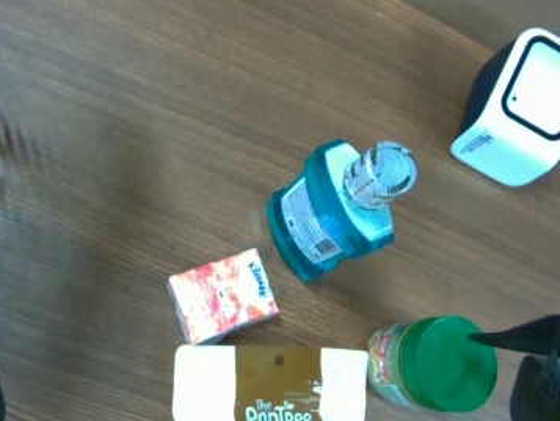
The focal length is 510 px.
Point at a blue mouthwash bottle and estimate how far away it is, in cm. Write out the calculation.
Position in the image: (330, 212)
Opposite edges: (318, 147), (368, 252)
Size in pixels = sqrt((368 - 318)**2 + (252 - 147)**2) = 116 px
Actual size ~ 7.3 cm
Distance = focal length * actual size / size in pixels = 510 * 7.3 / 116 = 32.1 cm
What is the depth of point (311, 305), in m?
0.427
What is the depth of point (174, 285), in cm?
37.5
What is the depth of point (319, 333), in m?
0.422
